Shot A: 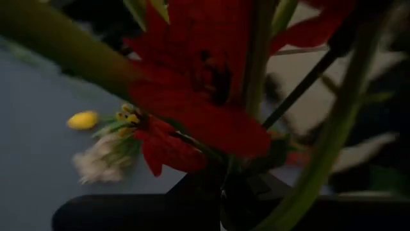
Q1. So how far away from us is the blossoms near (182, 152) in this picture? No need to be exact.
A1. 4 inches

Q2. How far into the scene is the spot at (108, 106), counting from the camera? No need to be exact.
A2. 18 inches

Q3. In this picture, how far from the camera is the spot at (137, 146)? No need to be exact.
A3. 16 inches

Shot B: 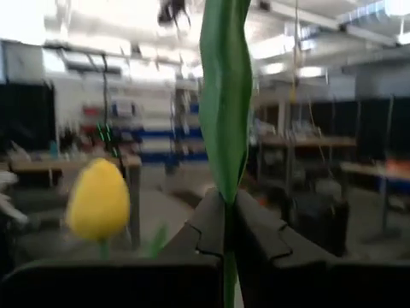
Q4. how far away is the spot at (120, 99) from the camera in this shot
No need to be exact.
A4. 176 inches

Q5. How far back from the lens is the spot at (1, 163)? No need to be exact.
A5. 87 inches

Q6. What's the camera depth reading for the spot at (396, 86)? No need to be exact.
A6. 159 inches

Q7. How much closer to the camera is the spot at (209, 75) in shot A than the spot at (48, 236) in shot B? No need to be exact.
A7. 97 inches

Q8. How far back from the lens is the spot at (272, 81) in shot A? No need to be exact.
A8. 21 inches

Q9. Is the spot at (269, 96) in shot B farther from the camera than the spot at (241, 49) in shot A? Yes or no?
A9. yes

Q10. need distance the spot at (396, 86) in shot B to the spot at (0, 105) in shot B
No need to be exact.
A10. 196 inches

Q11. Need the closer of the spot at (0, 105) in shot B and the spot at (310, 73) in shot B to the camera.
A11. the spot at (0, 105) in shot B

